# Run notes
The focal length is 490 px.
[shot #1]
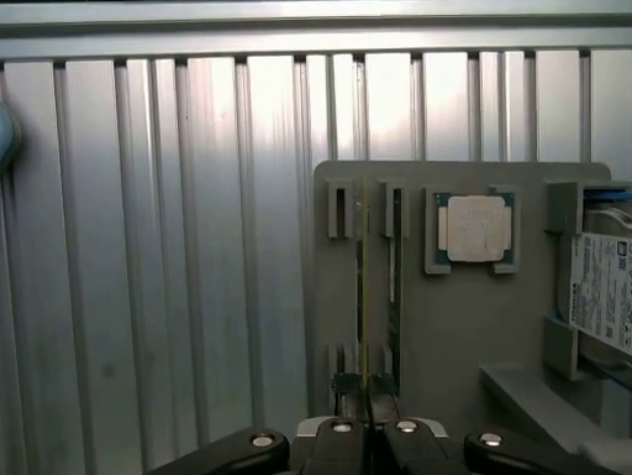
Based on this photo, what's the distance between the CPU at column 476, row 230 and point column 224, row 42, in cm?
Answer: 21
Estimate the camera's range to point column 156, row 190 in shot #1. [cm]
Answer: 33
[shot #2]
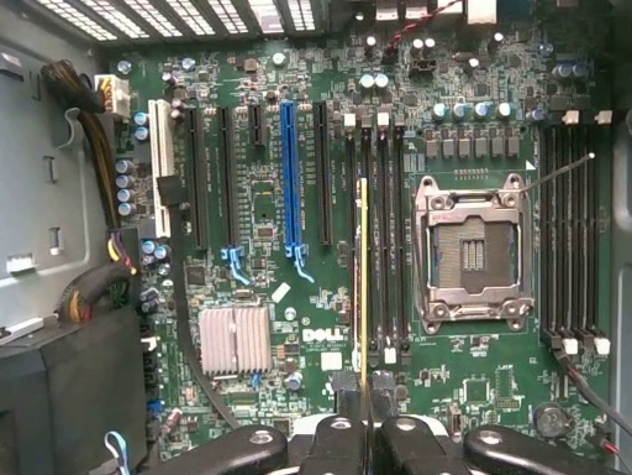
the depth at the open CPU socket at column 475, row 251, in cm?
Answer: 31
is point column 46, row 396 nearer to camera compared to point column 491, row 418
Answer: yes
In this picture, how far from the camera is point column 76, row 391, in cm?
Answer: 24
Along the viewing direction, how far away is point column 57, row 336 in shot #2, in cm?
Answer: 23
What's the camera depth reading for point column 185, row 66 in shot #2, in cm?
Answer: 31
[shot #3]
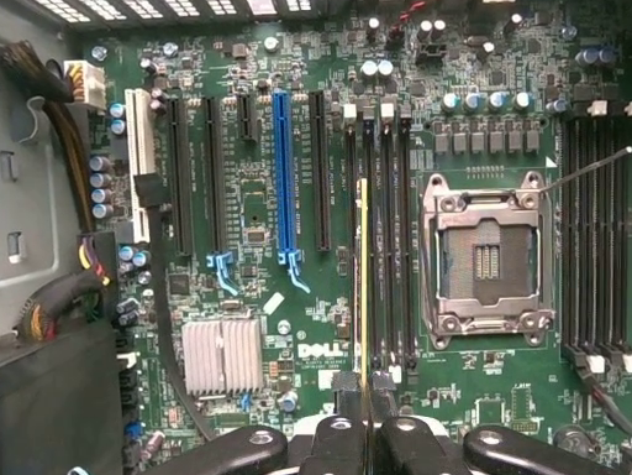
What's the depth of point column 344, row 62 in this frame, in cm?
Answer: 28
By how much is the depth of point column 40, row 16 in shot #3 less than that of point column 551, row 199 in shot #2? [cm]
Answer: 4
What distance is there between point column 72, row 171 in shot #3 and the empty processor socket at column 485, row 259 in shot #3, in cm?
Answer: 24
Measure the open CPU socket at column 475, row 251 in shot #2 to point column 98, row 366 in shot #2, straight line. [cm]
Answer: 23
